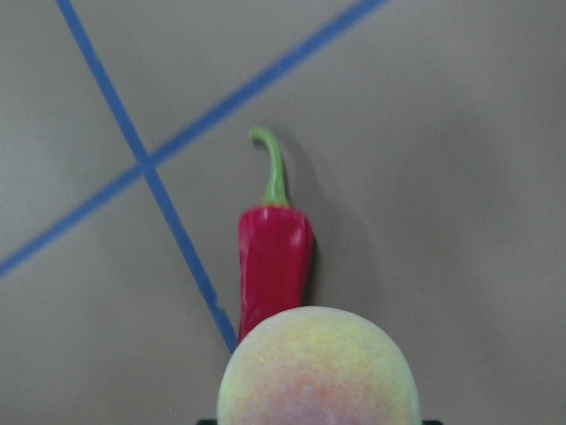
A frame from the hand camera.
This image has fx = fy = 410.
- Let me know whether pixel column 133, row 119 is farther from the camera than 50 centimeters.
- nope
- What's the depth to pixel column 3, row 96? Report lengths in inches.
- 12.0 inches
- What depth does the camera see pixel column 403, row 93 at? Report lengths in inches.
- 8.8 inches
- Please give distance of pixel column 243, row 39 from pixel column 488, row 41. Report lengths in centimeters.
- 13.7 centimeters
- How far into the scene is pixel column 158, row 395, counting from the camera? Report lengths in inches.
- 10.8 inches
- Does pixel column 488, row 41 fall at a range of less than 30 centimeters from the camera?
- yep
